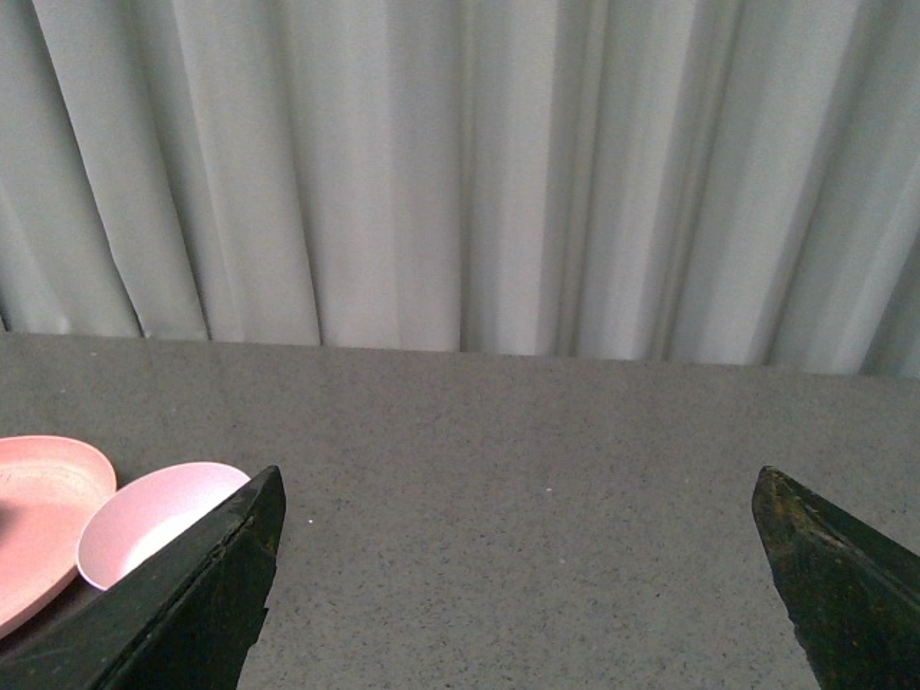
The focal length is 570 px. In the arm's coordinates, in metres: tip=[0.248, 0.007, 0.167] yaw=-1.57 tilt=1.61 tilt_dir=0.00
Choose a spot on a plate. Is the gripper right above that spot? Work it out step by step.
Plate: at (161, 503)
Spot straight below the gripper: below the picture
Offset right in the picture ≈ -0.253 m
Offset up in the picture ≈ 0.268 m
Picture right, in the arm's axes = (cos(yaw), sin(yaw)) = (cos(-1.57), sin(-1.57)) = (0.001, -1.000)
Picture up, in the arm's axes = (-sin(yaw), cos(yaw)) = (1.000, 0.001)
Move = offset right × picture right + offset up × picture up = -0.253 × (0.001, -1.000) + 0.268 × (1.000, 0.001) = (0.268, 0.253) m
New position = tip + move = (0.248, 0.007) + (0.268, 0.253) = (0.516, 0.260) m
Distance to move = √(0.268² + 0.253²) = 0.369 m
Lined up (within 0.02 m)? 0.369 ≥ 0.02, so no
